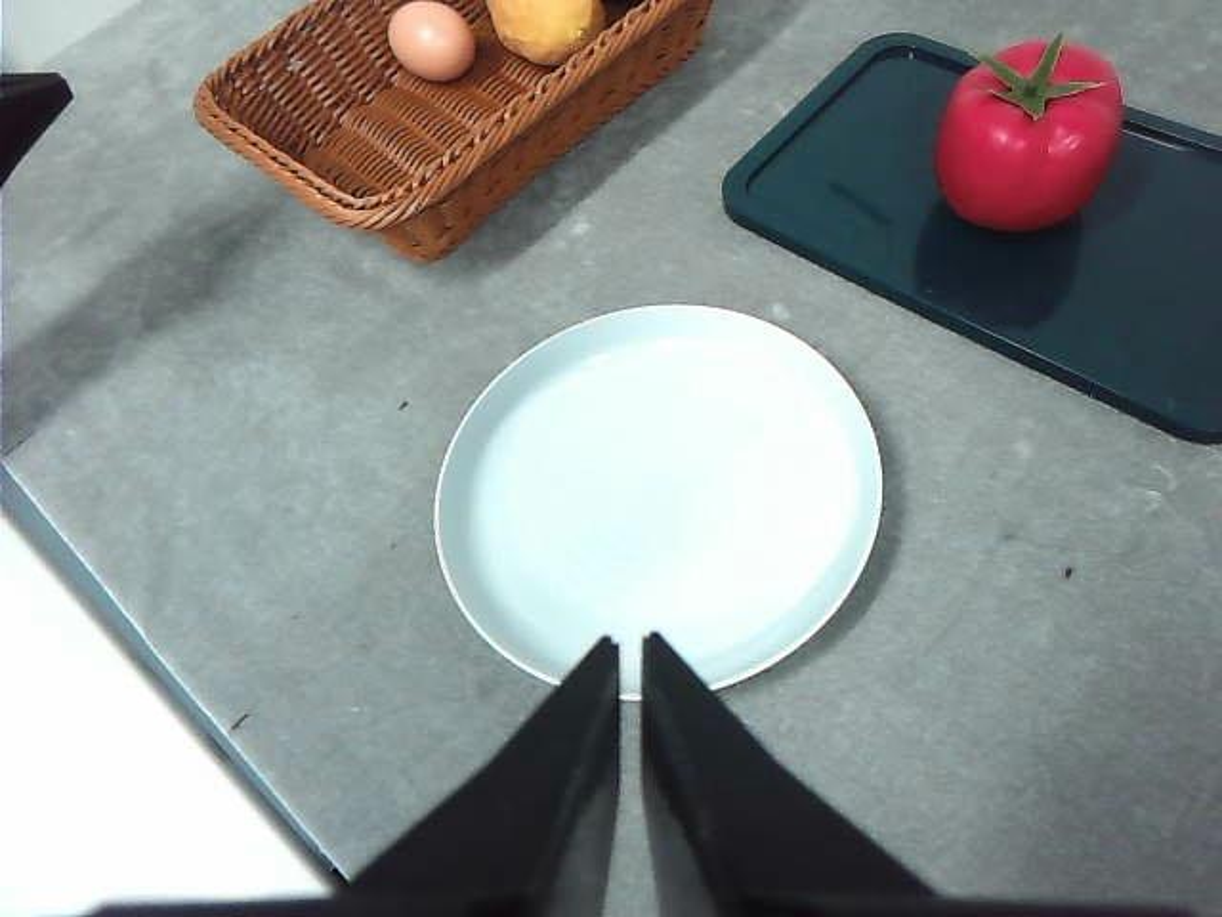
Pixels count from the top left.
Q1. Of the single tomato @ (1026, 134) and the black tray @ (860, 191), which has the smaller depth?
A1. The single tomato.

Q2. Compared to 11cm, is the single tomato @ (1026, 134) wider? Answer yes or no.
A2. No.

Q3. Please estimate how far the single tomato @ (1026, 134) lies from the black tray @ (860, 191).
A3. ~3.7in.

